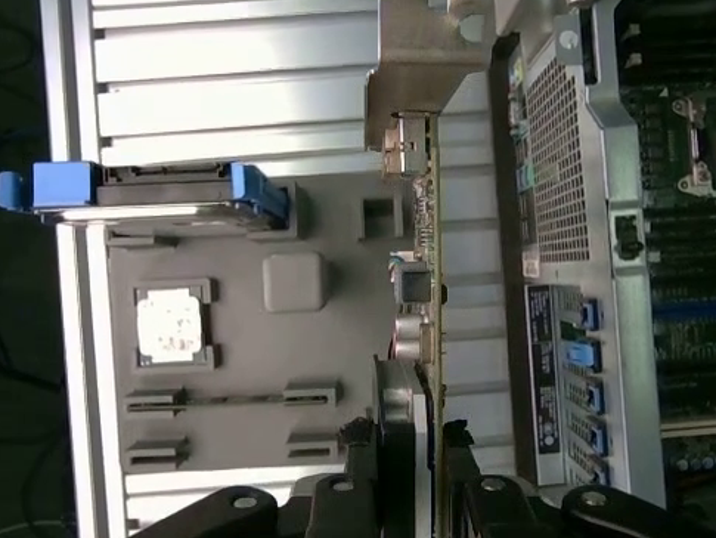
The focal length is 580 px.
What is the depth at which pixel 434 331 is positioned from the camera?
0.148 meters

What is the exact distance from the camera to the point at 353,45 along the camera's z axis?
0.426 m

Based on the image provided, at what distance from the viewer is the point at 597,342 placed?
274 mm

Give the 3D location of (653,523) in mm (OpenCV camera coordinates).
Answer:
(48, 41, 91)

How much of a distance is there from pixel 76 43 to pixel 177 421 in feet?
0.941

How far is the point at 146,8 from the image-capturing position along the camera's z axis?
43.4cm

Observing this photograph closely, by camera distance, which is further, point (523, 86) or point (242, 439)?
point (242, 439)

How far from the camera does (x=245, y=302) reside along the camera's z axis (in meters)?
0.423

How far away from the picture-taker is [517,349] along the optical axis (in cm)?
40.6

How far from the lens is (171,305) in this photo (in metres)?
0.408

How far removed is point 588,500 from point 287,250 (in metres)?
0.340

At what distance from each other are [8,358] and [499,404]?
1.214 m

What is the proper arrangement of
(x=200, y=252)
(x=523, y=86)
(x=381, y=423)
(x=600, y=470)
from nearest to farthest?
(x=381, y=423) < (x=600, y=470) < (x=523, y=86) < (x=200, y=252)

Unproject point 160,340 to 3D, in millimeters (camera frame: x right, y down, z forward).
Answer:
(-136, 49, 408)

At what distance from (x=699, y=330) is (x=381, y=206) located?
9.52 inches

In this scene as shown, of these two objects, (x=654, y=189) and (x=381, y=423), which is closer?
(x=381, y=423)

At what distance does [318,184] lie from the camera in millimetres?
424

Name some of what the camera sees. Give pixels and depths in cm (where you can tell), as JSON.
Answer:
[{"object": "ribbed metal tabletop", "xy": [242, 52], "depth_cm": 43.0}, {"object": "grey holder tray", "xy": [213, 259], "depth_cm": 42.3}, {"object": "silver bracket", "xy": [412, 67]}, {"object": "computer case", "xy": [552, 126], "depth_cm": 31.9}, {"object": "gpu", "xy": [427, 244]}]
